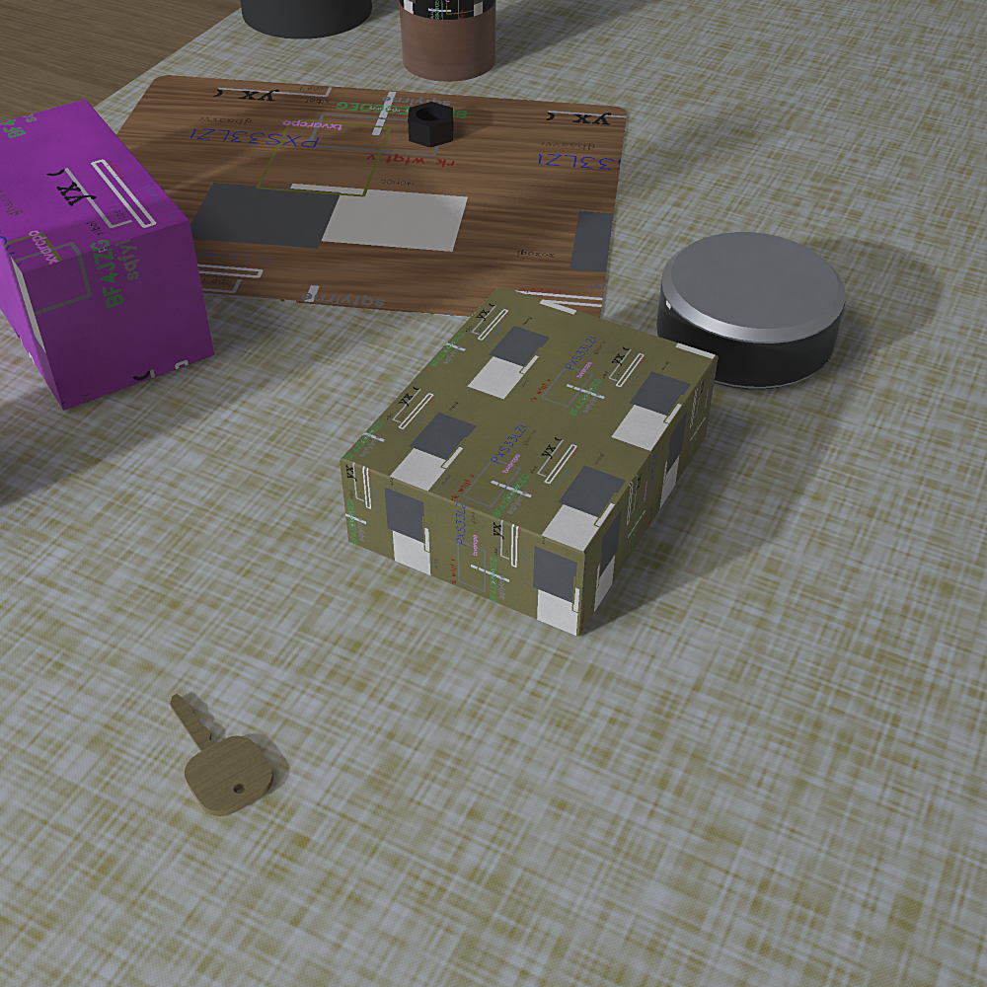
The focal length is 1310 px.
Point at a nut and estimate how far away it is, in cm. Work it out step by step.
Location: (430, 124)
Edges: (408, 124), (452, 124)
Apparent size = 452 - 408 = 44 px
Real size ≈ 2.6 cm
Depth = focal length * real size / apparent size = 1310 * 2.6 / 44 = 77.4 cm
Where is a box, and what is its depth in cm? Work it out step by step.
Location: (530, 455)
Edges: (400, 394), (664, 502)
Apparent size = sqrt((664 - 400)^2 + (502 - 394)^2) = 285 px
Real size ≈ 11.8 cm
Depth = focal length * real size / apparent size = 1310 * 11.8 / 285 = 54.2 cm
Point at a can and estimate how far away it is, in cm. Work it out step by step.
Location: (752, 307)
Edges: (660, 299), (840, 321)
Apparent size = sqrt((840 - 660)^2 + (321 - 299)^2) = 181 px
Real size ≈ 8.2 cm
Depth = focal length * real size / apparent size = 1310 * 8.2 / 181 = 59.3 cm
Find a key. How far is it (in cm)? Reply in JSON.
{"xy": [222, 767], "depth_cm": 45.5}
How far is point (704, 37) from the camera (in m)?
0.861
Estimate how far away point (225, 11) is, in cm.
301.7
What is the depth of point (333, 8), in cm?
85.0
